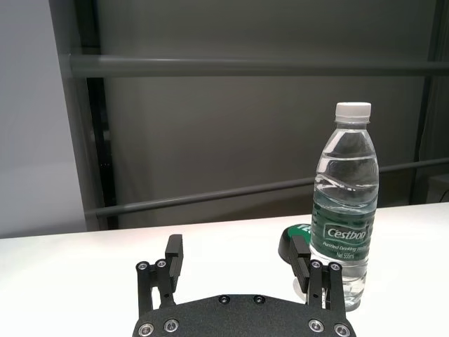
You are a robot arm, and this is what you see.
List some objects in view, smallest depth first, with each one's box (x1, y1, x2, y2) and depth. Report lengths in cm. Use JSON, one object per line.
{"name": "clear plastic water bottle", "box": [310, 103, 379, 311], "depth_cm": 25.7}
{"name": "black and green round object", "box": [278, 224, 311, 264], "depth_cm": 39.4}

